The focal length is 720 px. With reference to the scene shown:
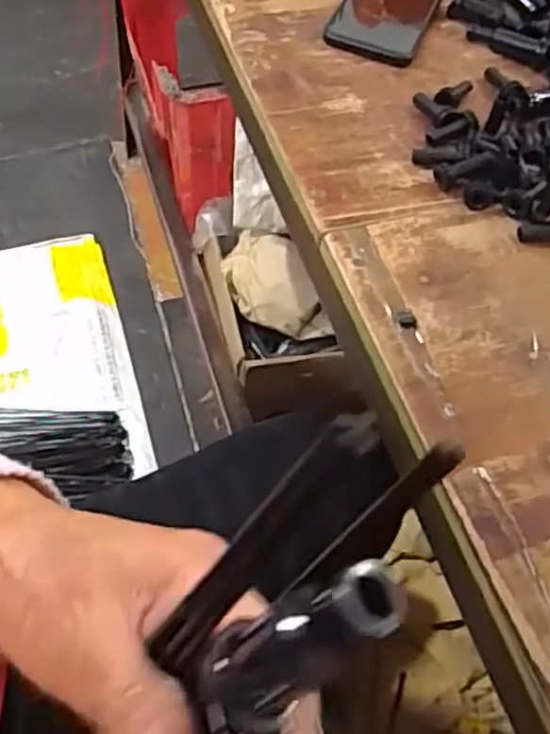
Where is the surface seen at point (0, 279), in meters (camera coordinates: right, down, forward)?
(-0.493, -0.162, 1.248)

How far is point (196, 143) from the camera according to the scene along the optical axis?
3.156ft

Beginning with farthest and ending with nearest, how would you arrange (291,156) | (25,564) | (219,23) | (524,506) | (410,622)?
(410,622) → (219,23) → (291,156) → (524,506) → (25,564)

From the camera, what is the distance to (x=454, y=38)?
0.567 meters

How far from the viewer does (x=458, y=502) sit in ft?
1.222

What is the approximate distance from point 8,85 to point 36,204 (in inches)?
12.75

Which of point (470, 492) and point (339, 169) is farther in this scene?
point (339, 169)

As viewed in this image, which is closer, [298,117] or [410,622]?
[298,117]

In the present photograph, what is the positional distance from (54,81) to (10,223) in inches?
15.52

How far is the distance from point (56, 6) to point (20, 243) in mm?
789

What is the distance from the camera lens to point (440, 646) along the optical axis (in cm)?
100.6

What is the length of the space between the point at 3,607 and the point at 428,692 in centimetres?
86.6

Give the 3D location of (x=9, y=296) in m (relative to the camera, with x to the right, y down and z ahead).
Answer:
(-0.466, -0.130, 1.228)

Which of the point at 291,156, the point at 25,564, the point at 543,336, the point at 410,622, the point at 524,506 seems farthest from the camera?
the point at 410,622

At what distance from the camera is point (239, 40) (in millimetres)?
535

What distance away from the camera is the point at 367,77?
20.81 inches

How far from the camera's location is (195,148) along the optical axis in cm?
97.1

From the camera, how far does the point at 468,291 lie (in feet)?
1.428

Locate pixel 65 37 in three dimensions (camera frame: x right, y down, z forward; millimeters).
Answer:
(-531, -837, 1663)

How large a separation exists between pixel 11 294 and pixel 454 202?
3.129 feet

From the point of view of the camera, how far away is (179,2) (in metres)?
1.035

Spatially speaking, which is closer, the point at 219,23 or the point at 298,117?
the point at 298,117

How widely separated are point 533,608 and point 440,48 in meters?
0.422
